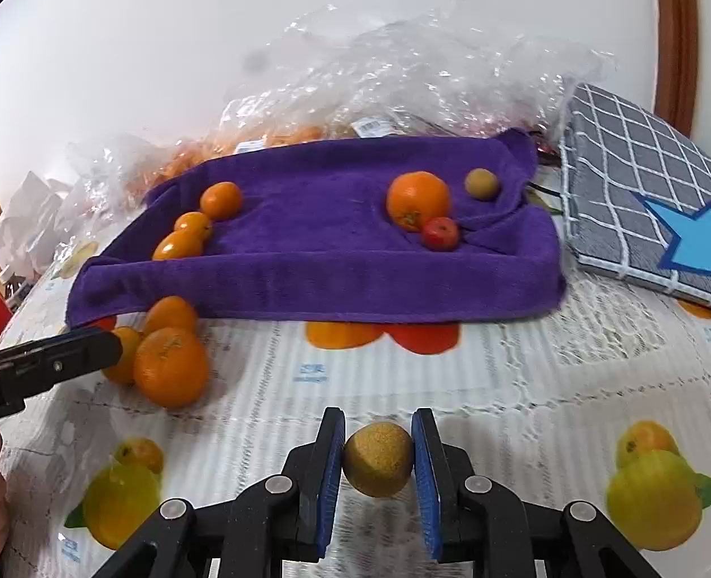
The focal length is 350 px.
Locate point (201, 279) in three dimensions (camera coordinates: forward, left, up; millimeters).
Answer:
(196, 93, 8)

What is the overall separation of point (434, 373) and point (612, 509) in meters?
0.104

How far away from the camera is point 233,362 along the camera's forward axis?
0.180 metres

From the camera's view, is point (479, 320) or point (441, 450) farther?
point (479, 320)

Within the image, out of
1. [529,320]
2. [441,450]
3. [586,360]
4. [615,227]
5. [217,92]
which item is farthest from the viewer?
[217,92]

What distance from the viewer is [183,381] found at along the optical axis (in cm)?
14.6

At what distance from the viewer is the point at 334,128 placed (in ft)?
1.257

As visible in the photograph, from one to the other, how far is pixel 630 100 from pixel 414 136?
0.439 meters

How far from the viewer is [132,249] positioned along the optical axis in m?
0.268

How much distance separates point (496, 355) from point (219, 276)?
15.7 centimetres

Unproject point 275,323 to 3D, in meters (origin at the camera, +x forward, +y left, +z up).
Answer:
(0.197, 0.047, -0.019)

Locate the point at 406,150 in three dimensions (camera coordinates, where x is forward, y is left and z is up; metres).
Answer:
(0.320, -0.048, 0.136)

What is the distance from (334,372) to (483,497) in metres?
0.108

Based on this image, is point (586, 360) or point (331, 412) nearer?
point (331, 412)

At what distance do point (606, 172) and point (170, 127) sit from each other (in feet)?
2.028

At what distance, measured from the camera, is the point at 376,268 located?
0.554 ft

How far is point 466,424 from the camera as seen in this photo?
0.434 feet

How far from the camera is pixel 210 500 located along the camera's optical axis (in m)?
0.120

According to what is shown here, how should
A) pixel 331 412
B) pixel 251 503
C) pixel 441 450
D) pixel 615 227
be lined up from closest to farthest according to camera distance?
1. pixel 251 503
2. pixel 441 450
3. pixel 331 412
4. pixel 615 227

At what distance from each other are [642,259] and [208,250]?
315mm

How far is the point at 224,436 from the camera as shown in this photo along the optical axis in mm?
145

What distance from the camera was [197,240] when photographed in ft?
0.818

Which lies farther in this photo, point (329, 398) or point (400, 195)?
point (400, 195)
